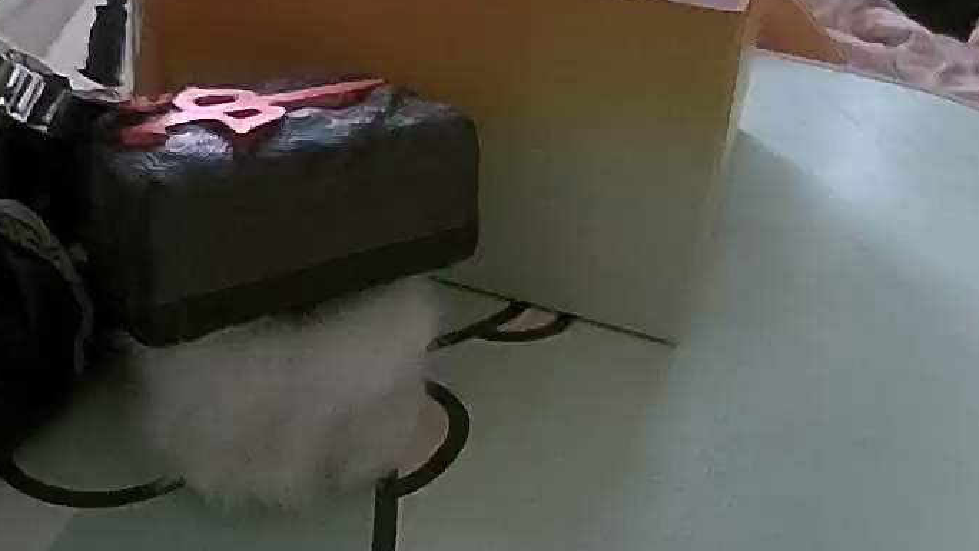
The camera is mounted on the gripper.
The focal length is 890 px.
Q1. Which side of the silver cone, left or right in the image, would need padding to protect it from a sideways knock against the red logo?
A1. right

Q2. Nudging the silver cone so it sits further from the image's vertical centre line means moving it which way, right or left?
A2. left

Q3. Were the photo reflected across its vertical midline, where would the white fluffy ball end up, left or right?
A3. right

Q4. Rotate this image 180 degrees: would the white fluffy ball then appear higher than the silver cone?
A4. yes

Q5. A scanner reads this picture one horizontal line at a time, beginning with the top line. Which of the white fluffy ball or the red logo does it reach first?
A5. the red logo

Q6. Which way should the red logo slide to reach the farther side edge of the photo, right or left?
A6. right

